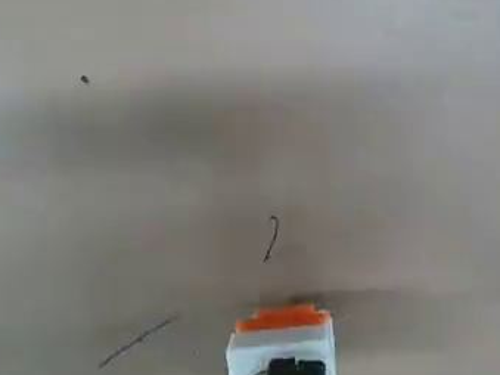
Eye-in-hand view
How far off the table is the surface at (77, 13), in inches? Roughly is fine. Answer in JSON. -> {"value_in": 0}
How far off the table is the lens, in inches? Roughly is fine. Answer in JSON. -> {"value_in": 9}
